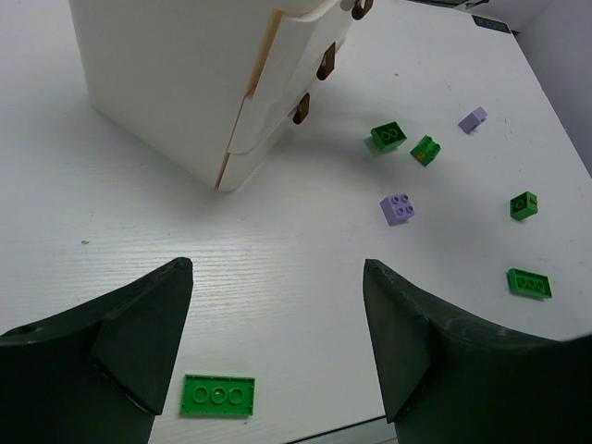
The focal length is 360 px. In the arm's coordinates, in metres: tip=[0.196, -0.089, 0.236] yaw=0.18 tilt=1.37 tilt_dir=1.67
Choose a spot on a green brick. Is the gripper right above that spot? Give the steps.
Green brick: at (208, 395)
Going straight down, the gripper lands at: (197, 344)
Error right in the image ≈ 0.013 m
Error up in the image ≈ -0.043 m
Image right, in the arm's axes = (cos(yaw), sin(yaw)) = (cos(0.18), sin(0.18)) = (0.984, 0.179)
Image up, in the arm's axes = (-sin(yaw), cos(yaw)) = (-0.179, 0.984)
Move = error right × image right + error up × image up = 0.013 × (0.984, 0.179) + (-0.043) × (-0.179, 0.984) = (0.020, -0.040) m
Goal = tip + move = (0.196, -0.089) + (0.020, -0.040) = (0.216, -0.129) m
Length of the move = √(0.020² + (-0.040)²) = 0.045 m
Lined up (within 0.02 m)? 0.045 ≥ 0.02, so no
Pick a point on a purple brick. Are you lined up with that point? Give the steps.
Purple brick: at (398, 208)
Going straight down, the gripper lands at: (197, 344)
Error right in the image ≈ 0.227 m
Error up in the image ≈ 0.175 m
Image right, in the arm's axes = (cos(yaw), sin(yaw)) = (cos(0.18), sin(0.18)) = (0.984, 0.179)
Image up, in the arm's axes = (-sin(yaw), cos(yaw)) = (-0.179, 0.984)
Move = error right × image right + error up × image up = 0.227 × (0.984, 0.179) + 0.175 × (-0.179, 0.984) = (0.192, 0.213) m
Goal = tip + move = (0.196, -0.089) + (0.192, 0.213) = (0.388, 0.124) m
Length of the move = √(0.192² + 0.213²) = 0.287 m
Lined up (within 0.02 m)? 0.287 ≥ 0.02, so no
